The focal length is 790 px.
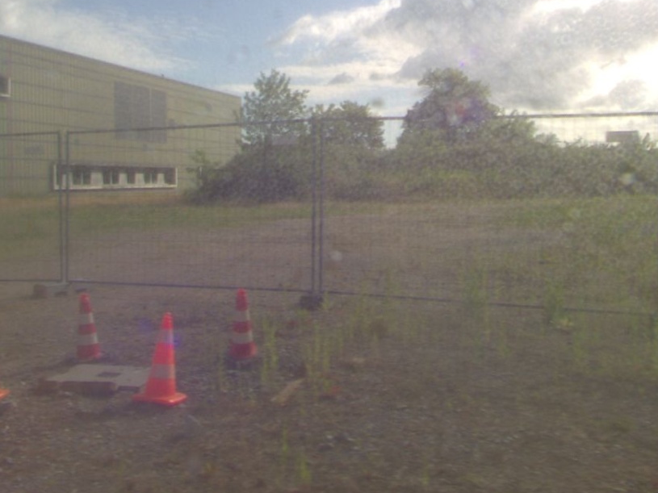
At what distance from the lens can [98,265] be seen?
508 inches

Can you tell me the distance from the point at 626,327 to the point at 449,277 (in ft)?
13.7

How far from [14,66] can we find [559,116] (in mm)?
47751

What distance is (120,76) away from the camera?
60.9 m

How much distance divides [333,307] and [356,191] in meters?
41.9

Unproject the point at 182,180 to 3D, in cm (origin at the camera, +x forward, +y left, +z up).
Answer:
(7145, 1338, 583)

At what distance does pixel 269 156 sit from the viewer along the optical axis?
49.4m

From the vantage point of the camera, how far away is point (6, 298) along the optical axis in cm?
956

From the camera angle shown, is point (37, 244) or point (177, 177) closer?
point (37, 244)

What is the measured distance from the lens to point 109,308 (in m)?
8.64

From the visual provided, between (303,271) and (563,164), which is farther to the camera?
(563,164)

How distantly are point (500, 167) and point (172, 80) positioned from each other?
96.9 ft

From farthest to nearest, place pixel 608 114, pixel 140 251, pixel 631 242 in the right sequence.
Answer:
1. pixel 631 242
2. pixel 140 251
3. pixel 608 114

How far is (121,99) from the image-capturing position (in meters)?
61.1

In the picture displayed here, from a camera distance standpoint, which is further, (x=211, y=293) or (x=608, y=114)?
(x=211, y=293)

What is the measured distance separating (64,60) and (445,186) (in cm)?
2753

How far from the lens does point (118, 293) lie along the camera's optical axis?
9948mm

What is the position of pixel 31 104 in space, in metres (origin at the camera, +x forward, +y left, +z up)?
(50.61, 19.42, 8.90)

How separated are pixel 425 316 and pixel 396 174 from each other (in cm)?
5240

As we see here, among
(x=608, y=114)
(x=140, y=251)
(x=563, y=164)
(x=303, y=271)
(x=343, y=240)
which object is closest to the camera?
(x=608, y=114)

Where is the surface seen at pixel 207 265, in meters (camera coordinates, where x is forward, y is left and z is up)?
(12.83, 1.97, -0.29)

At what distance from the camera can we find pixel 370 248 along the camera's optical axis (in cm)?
1608

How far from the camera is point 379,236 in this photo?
65.2 ft
